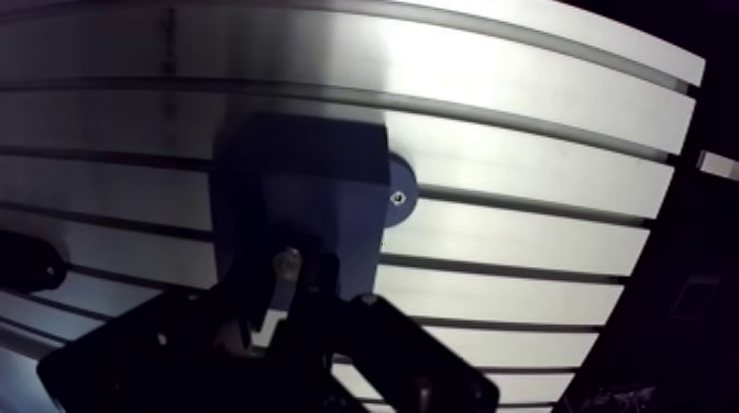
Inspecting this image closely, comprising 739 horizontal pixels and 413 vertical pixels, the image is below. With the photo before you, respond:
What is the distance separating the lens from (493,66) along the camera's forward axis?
0.686 feet

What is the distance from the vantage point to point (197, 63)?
0.688ft

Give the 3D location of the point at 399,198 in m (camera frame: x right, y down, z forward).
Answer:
(0.019, -0.011, 0.235)

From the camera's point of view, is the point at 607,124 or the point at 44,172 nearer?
the point at 607,124

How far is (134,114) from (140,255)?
0.346 feet

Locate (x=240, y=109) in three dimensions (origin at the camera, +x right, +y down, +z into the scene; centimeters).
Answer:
(-7.0, -6.1, 22.4)

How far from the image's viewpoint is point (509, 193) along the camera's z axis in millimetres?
245

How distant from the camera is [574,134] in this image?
9.13 inches

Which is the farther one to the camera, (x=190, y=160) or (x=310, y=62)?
(x=190, y=160)

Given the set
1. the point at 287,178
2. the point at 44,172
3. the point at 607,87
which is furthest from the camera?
the point at 44,172

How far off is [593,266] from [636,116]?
111 mm

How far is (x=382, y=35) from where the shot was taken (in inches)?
8.01

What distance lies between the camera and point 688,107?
0.689 feet

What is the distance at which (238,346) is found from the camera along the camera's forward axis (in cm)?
13.1

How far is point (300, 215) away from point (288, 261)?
0.066 ft

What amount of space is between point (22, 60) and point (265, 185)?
0.217 meters

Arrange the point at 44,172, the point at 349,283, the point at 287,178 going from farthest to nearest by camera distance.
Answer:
the point at 44,172
the point at 349,283
the point at 287,178

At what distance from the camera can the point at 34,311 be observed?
31.1cm

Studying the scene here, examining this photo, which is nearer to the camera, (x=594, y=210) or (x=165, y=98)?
(x=165, y=98)

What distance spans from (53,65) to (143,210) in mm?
120

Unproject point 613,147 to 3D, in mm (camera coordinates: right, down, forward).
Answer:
(159, -45, 234)

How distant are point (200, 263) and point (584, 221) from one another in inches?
10.30

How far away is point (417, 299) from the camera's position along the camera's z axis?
28.4 centimetres
